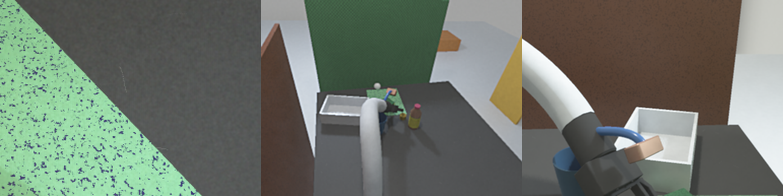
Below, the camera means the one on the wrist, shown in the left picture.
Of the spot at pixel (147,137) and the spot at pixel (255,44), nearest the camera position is the spot at pixel (147,137).
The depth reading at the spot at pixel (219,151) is 0.19 m.
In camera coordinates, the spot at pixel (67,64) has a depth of 0.20 m.
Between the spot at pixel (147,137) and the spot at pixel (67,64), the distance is 0.05 m.
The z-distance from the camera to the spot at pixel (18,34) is 0.20 m.
